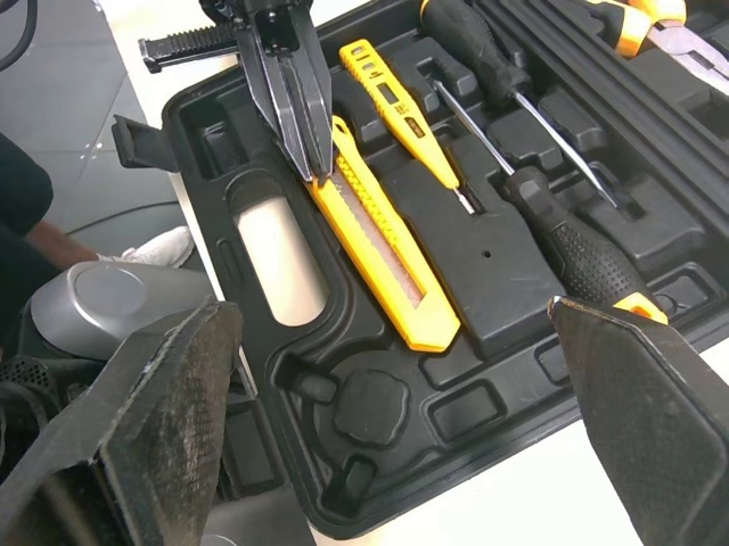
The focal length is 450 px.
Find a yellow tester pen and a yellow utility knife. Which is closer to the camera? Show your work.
Yellow tester pen: pixel (399, 97), depth ≈ 22.5 cm
Yellow utility knife: pixel (387, 257), depth ≈ 19.0 cm
Depths: 19.0 < 22.5
Closer to the camera: yellow utility knife
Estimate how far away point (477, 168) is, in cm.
20.1
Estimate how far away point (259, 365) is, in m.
0.172
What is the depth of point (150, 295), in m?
0.397
